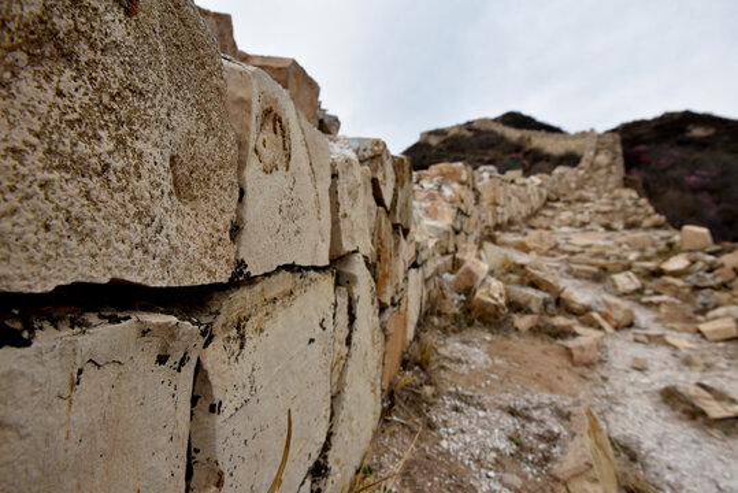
viewer distance to the white limestone rock at [278, 177] ... 60.7 cm
